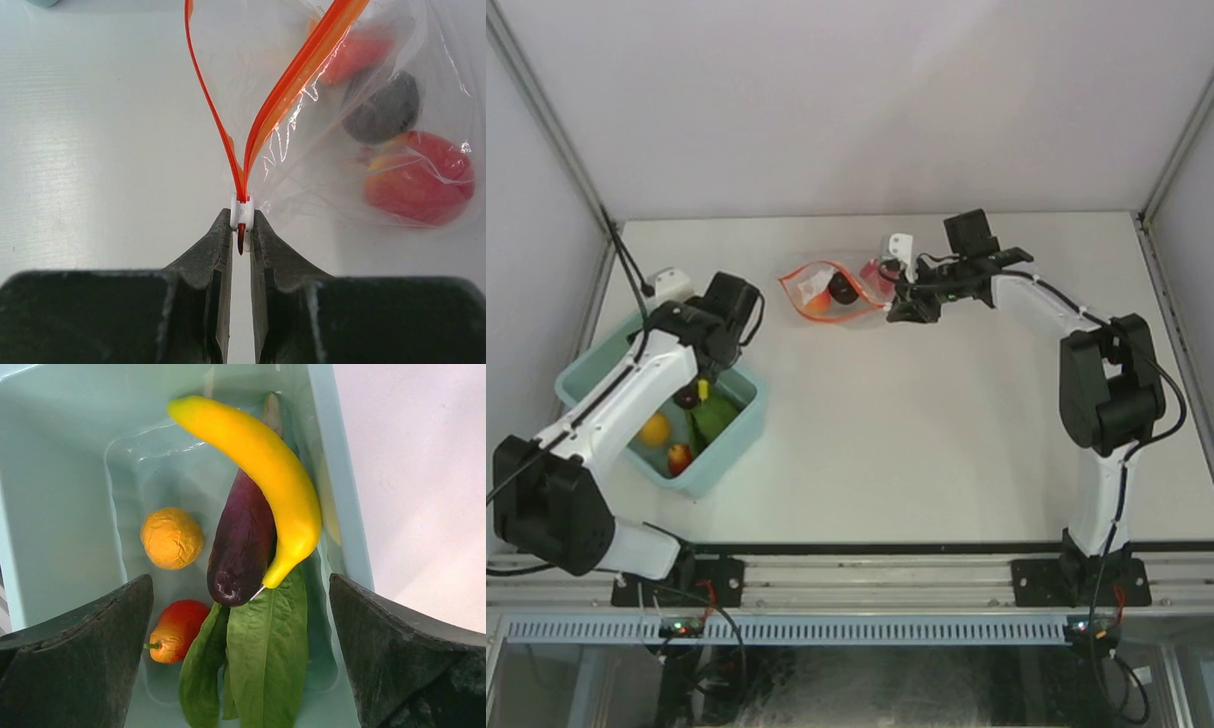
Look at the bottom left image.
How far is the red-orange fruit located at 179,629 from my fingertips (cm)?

13.8

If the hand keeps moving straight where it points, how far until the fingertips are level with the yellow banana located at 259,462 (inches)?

3.6

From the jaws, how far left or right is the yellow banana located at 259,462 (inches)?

right by 0.5

